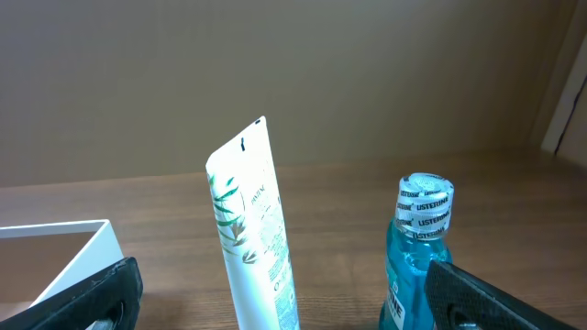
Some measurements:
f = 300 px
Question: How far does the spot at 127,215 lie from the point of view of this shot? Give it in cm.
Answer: 49.6

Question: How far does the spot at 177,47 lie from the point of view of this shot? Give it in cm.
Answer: 53.1

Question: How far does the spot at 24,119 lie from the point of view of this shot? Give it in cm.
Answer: 57.4

